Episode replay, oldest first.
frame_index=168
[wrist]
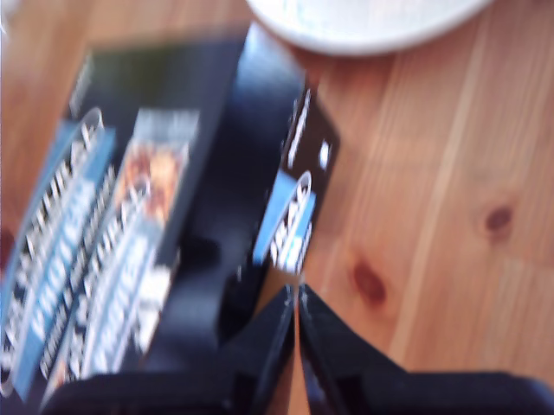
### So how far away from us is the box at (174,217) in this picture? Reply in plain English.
The distance between the lens and the box at (174,217) is 17.7 cm.

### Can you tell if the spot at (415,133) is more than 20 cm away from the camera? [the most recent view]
Yes

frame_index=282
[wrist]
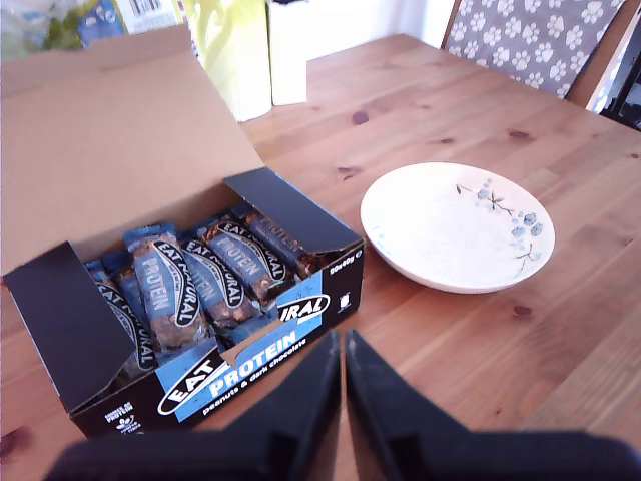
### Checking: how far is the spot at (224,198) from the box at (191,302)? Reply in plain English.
A string stretched from the spot at (224,198) to the box at (191,302) would measure 14.1 cm.

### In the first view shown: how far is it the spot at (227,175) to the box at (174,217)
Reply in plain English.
The spot at (227,175) and the box at (174,217) are 3.0 cm apart.

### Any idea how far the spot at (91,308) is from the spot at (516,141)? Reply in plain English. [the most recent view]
The spot at (91,308) and the spot at (516,141) sit about 58.4 cm from each other.

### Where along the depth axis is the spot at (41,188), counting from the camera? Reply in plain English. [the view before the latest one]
The distance from the camera to the spot at (41,188) is 23.7 cm.

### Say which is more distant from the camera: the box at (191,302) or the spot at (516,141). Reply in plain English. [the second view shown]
Between the box at (191,302) and the spot at (516,141), the greater distance from the camera belongs to the spot at (516,141).

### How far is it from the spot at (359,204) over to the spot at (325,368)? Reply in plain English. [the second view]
The real-world distance between the spot at (359,204) and the spot at (325,368) is approximately 44.3 cm.

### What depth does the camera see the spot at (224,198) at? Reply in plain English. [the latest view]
The camera is separated from the spot at (224,198) by 43.0 cm.

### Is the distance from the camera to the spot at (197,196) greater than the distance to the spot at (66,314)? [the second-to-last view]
No

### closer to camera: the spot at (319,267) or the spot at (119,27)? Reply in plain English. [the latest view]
In the depth comparison of the spot at (319,267) and the spot at (119,27), the closer one is the spot at (319,267).

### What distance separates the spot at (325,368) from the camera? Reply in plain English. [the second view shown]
The z-distance from the camera to the spot at (325,368) is 10.5 cm.

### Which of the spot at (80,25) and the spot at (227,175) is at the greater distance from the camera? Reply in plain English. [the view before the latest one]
In terms of distance to the camera, between the spot at (80,25) and the spot at (227,175) the larger belongs to the spot at (80,25).

